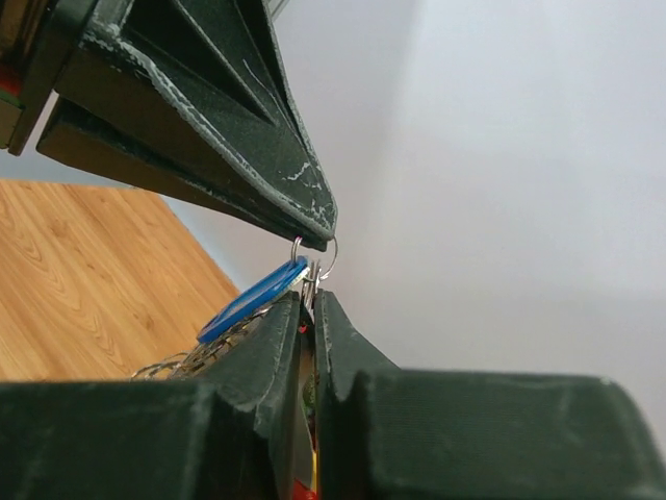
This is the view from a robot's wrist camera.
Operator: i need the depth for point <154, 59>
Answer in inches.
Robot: It's 3.9 in away.
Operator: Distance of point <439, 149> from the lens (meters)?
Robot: Somewhere near 0.722 m.
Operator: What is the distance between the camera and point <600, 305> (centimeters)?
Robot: Somewhere near 65.8 cm.
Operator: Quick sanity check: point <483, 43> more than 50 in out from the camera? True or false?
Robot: false
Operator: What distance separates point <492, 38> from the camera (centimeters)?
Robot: Somewhere near 68.9 cm.
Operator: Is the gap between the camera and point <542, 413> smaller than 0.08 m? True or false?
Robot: true
